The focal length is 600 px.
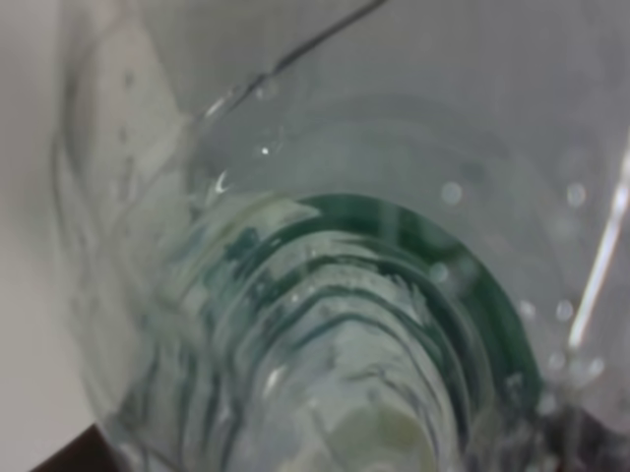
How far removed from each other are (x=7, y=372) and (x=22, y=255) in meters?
0.06

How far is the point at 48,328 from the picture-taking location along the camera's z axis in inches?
11.78

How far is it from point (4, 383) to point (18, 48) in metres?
0.18

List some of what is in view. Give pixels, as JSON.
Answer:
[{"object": "bottle", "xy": [315, 296]}]

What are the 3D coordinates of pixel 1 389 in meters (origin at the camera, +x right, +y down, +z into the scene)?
(-0.143, 0.069, 0.274)

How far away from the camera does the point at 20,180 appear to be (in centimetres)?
31.3

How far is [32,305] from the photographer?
0.30 meters

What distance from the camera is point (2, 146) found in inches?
12.25

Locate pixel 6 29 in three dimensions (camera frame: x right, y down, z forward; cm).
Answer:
(-17.0, -11.4, 33.2)

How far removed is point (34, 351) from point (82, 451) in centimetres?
23.0

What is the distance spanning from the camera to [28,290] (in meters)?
0.30

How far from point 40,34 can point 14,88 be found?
42 mm

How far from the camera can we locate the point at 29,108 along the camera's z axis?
32.8 centimetres

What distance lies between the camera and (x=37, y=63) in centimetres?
33.9

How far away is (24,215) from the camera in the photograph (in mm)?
308
